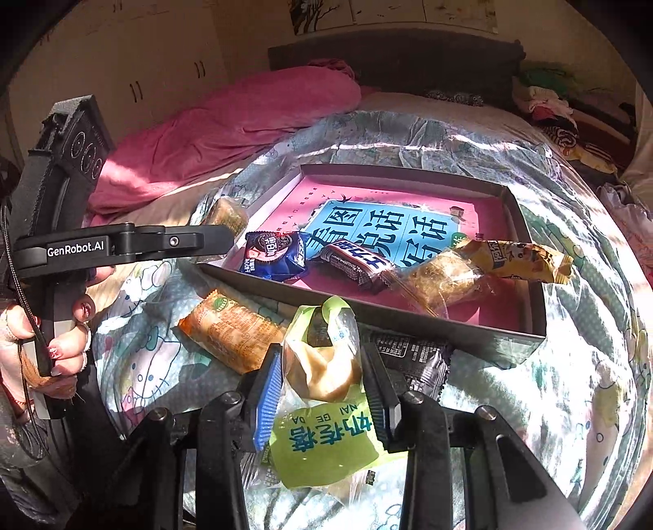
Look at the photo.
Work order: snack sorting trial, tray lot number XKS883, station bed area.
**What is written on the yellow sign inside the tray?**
The sign inside the tray is blue, not yellow, and it has dark Chinese characters on it.

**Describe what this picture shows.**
A black gripper holds a clear and green snack packet over a patterned bedspread, where an open tray and several other wrapped snacks lie, with a hand gripping a black device at the left.

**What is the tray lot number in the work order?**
XKS883

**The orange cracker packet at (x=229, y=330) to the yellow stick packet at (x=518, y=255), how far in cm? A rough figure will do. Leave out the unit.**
23

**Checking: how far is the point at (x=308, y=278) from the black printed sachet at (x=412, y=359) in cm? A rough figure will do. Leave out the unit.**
12

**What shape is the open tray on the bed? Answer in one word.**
Rectangular

